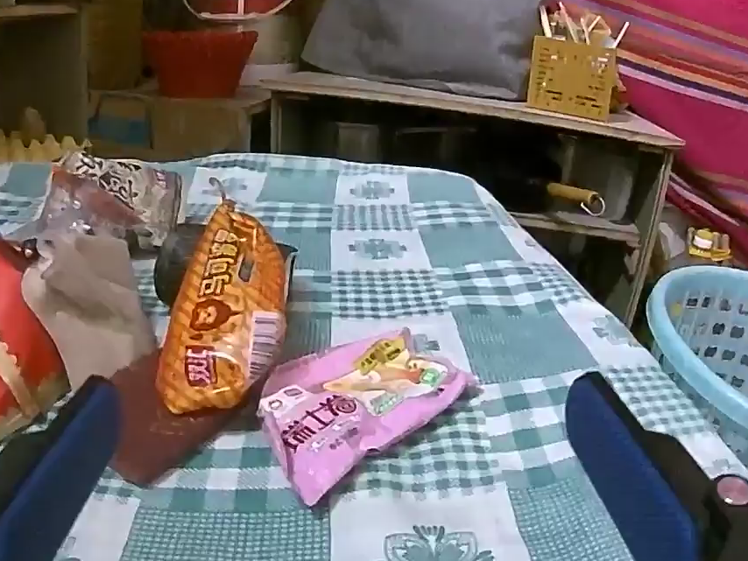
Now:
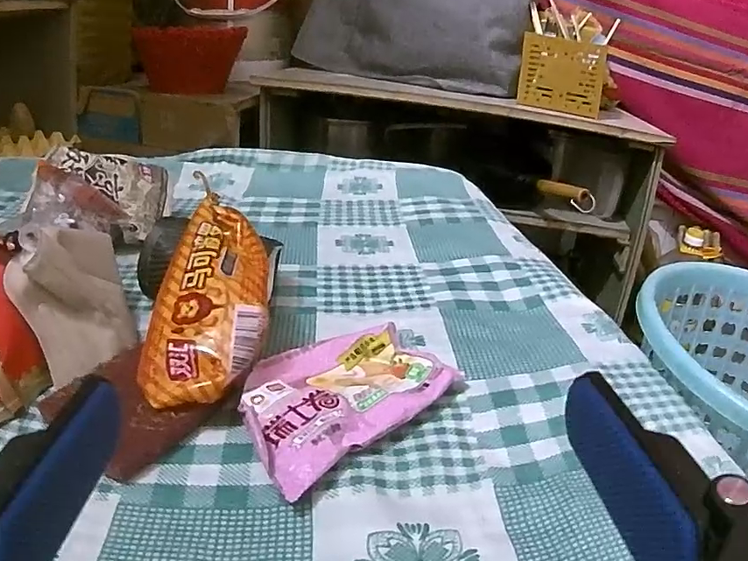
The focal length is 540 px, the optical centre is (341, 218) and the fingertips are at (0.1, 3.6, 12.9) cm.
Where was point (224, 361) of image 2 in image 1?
[243, 367]
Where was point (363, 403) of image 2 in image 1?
[379, 407]
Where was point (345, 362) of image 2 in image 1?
[361, 367]
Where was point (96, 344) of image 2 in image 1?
[114, 349]
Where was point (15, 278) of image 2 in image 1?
[33, 285]
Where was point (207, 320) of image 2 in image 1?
[226, 326]
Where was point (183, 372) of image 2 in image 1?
[202, 378]
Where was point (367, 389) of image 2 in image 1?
[383, 393]
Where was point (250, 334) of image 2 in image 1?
[268, 340]
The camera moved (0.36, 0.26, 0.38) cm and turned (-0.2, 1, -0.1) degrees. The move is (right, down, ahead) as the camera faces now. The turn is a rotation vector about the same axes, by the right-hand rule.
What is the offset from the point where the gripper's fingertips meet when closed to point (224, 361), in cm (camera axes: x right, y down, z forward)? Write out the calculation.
Same point in image 1: (243, 367)
Lens distortion: small
With the camera's turn undone = (243, 367) rotated by (0.2, -1, 0.1) degrees = (233, 365)
Parallax in x = 233 − 224 = 9 px, too small to triangulate
Estimated depth ≈ 23.2 cm
Right of the camera ≈ -5.2 cm
Down from the camera ≈ 6.4 cm
Offset = (right, down, depth) − fingertips = (-5.2, 6.4, 23.2) − (0.1, 3.6, 12.9) = (-5.3, 2.8, 10.3) cm
Would closing now pinch that exact spot? no
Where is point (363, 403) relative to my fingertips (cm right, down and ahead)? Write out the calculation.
Same point in image 1: (379, 407)
Lens distortion: small
With the camera's turn undone = (379, 407) rotated by (0.2, -1, 0.1) degrees = (369, 405)
Parallax in x = 369 − 363 = 6 px, too small to triangulate
Estimated depth ≈ 23.9 cm
Right of the camera ≈ 1.0 cm
Down from the camera ≈ 8.5 cm
Offset = (right, down, depth) − fingertips = (1.0, 8.5, 23.9) − (0.1, 3.6, 12.9) = (0.9, 4.9, 11.0) cm
Would closing now pinch that exact spot? no
